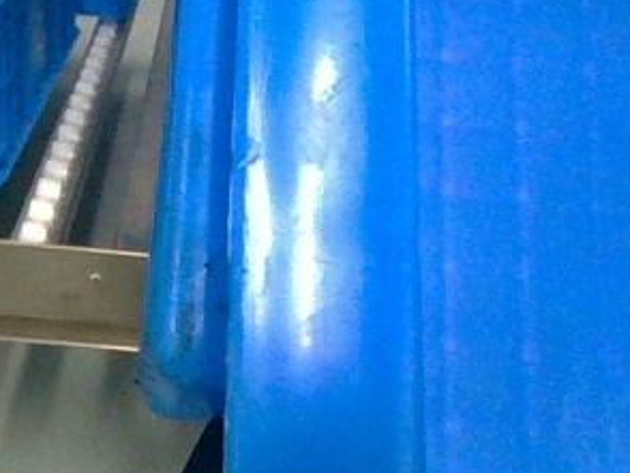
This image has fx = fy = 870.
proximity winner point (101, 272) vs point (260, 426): Point (260, 426)
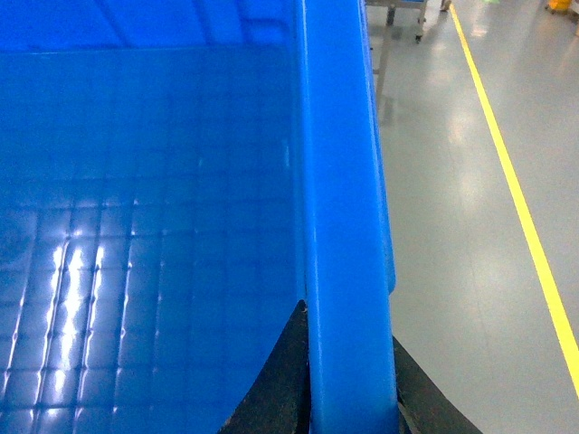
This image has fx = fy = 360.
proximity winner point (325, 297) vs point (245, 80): Point (325, 297)
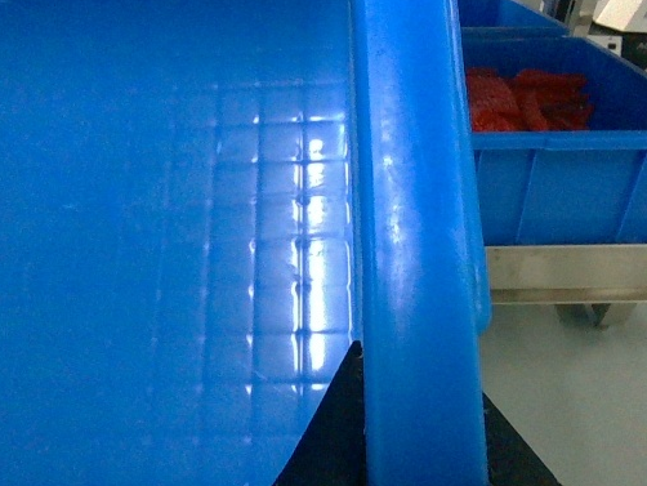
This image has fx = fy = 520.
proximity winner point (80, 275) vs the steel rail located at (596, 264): Point (80, 275)
